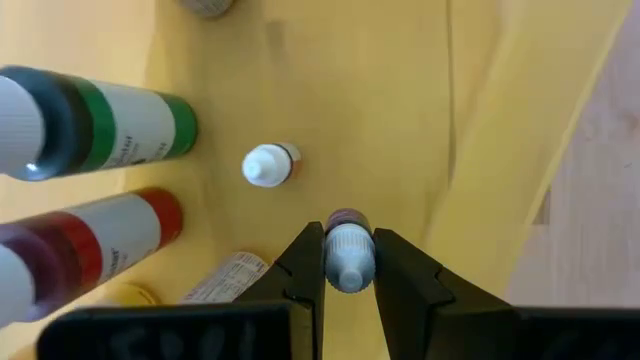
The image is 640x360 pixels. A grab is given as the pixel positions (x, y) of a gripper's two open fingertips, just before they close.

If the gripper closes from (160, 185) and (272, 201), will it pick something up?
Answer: No

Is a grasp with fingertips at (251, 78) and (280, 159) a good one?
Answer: No

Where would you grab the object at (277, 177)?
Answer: [[265, 122], [296, 200]]

